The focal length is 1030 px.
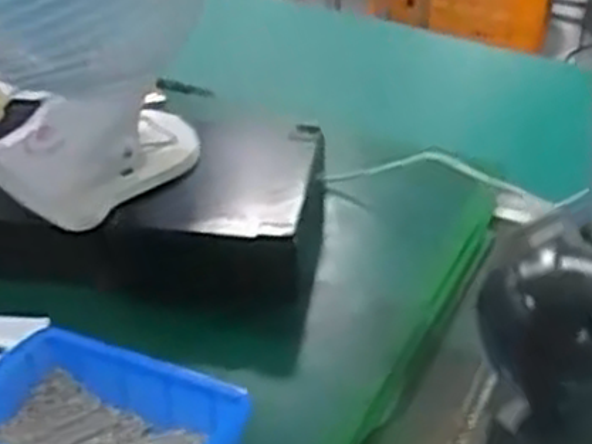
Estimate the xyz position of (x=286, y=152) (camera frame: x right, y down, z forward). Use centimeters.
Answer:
(-0.6, -5.4, 82.1)

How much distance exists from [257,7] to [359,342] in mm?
615

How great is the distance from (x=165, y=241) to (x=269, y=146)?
14.3 centimetres

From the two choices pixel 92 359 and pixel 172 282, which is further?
pixel 172 282

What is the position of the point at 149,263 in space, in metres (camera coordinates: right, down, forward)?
(-0.098, 0.029, 0.725)

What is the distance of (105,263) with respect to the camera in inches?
28.67

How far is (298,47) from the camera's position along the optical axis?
1.273 meters

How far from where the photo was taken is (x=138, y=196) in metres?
0.752

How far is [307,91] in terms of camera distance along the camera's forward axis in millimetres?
1296

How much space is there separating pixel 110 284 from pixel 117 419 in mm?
139

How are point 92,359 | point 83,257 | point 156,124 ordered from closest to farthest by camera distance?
point 92,359
point 83,257
point 156,124

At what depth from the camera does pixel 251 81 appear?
4.207 feet

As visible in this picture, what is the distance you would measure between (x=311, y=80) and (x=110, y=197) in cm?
56.9

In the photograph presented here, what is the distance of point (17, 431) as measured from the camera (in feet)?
1.969

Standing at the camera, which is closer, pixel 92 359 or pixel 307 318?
pixel 92 359

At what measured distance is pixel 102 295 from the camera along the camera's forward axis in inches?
29.14

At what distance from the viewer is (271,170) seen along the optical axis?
2.697 feet

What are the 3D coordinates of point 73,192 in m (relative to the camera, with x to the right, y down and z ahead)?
(-0.152, -0.019, 0.746)

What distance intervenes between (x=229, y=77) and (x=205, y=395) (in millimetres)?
782

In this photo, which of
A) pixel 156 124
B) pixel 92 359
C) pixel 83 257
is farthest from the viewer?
pixel 156 124

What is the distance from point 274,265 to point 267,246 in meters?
0.018

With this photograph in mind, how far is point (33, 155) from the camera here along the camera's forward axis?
0.733m
